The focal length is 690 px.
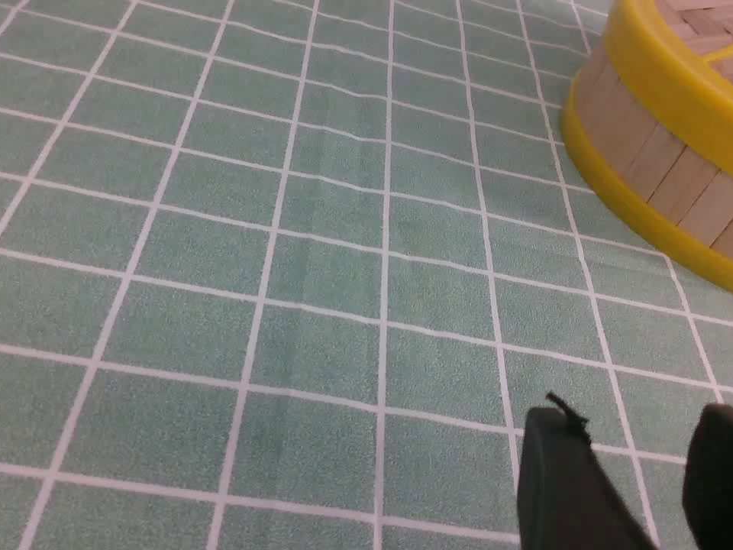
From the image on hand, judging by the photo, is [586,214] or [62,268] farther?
[586,214]

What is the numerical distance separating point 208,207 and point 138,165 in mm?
36

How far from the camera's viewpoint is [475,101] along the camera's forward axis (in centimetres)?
40.6

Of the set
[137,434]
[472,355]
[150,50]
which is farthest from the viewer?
[150,50]

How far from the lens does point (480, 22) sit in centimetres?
48.2

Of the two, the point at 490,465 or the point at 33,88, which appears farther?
the point at 33,88

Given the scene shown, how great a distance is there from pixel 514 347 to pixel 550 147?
162 millimetres

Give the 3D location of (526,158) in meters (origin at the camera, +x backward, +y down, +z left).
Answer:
(-0.380, -0.064, -0.088)

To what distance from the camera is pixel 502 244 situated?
0.32 m

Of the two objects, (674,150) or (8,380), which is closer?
(8,380)

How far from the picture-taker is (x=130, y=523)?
0.19m

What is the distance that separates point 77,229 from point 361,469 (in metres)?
0.14

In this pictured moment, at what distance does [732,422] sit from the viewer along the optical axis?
106mm

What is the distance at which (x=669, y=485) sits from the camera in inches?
9.76

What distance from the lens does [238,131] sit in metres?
0.33

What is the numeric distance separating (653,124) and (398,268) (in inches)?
5.82

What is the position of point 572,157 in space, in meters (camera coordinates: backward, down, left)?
(-0.387, -0.065, -0.115)

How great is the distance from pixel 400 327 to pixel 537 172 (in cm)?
15.3

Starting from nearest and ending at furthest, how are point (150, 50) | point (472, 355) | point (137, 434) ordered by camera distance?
point (137, 434), point (472, 355), point (150, 50)

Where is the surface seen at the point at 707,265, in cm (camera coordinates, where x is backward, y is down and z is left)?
(-33.8, -0.5, -16.6)

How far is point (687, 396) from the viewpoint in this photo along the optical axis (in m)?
0.28

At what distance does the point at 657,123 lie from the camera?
1.083ft

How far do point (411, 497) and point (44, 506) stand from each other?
0.10 meters
